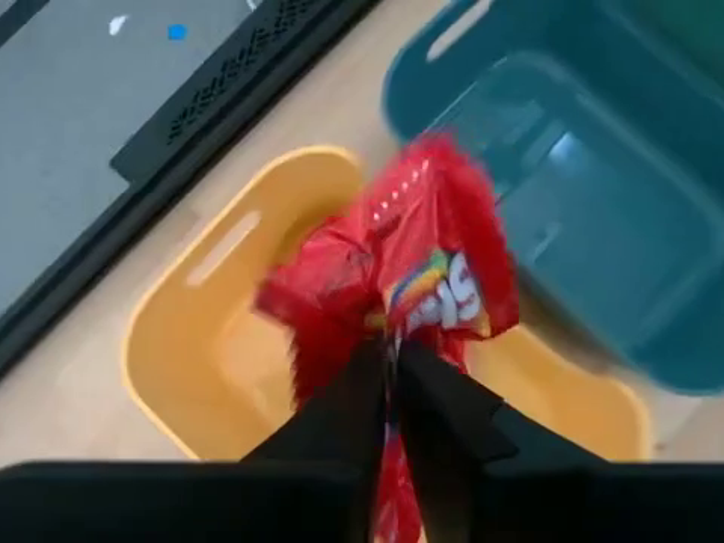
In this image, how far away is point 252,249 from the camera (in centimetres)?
25.2

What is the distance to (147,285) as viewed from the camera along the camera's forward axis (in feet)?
0.959

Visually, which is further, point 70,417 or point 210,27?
point 210,27

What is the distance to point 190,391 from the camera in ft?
0.790

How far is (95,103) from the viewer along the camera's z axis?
1.244m

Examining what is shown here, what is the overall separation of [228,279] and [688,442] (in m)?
0.263

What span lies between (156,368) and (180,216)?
0.362ft

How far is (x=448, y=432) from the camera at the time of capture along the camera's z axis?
6.9cm

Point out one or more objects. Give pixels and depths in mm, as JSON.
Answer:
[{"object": "red candy packet", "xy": [433, 257], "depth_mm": 103}]

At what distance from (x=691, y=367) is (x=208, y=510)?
24.2 cm

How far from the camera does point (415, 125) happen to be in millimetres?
280

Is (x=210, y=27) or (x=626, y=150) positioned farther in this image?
(x=210, y=27)

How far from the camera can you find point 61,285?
28.0 centimetres

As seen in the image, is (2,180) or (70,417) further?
(2,180)

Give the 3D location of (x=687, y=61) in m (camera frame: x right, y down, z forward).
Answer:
(0.170, -0.110, 0.256)

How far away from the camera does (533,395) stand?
0.268m

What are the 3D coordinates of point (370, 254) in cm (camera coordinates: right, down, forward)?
(0.2, -0.4, 10.3)

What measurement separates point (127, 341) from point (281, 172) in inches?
3.95
